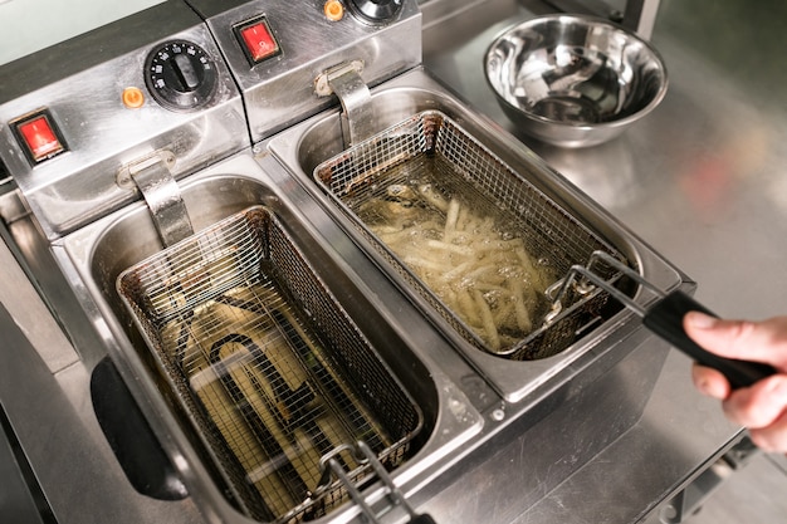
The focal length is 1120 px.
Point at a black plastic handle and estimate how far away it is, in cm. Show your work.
Position in the image: (682, 341)
Opposite edges: (654, 305), (756, 381)
Size in the image = √((756 - 654)² + (381 - 305)²) = 127 px
True size ≈ 7.4 cm
Distance = focal length · true size / size in the image = 1120 · 7.4 / 127 = 65.3 cm
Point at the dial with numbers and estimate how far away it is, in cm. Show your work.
Position in the image: (181, 76)
Opposite edges: (147, 57), (213, 94)
Size in the image = √((213 - 147)² + (94 - 57)²) = 76 px
True size ≈ 5.4 cm
Distance = focal length · true size / size in the image = 1120 · 5.4 / 76 = 79.6 cm
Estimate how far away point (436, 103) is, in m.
0.90
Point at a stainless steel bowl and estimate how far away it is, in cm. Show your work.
Position in the image: (573, 78)
Opposite edges: (484, 69), (665, 87)
Size in the image = √((665 - 484)² + (87 - 69)²) = 182 px
True size ≈ 16.3 cm
Distance = focal length · true size / size in the image = 1120 · 16.3 / 182 = 100.3 cm
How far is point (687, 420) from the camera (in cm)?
86.7
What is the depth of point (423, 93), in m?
0.90
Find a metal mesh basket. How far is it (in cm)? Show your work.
Position in the image: (465, 234)
Opposite edges: (355, 146), (578, 327)
Size in the image = √((578 - 355)² + (327 - 146)²) = 287 px
True size ≈ 22.6 cm
Distance = focal length · true size / size in the image = 1120 · 22.6 / 287 = 88.2 cm
